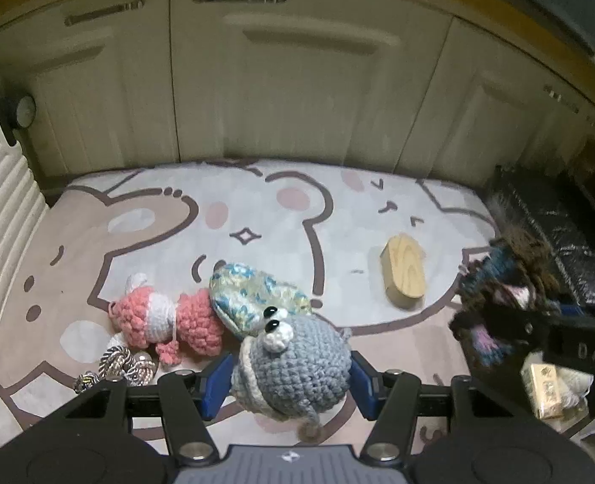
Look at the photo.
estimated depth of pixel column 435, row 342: 31.2 cm
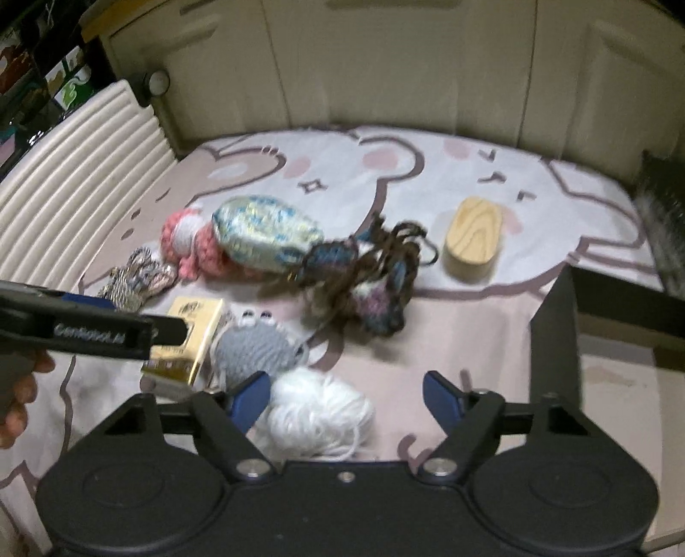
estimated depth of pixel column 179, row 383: 19.7 cm
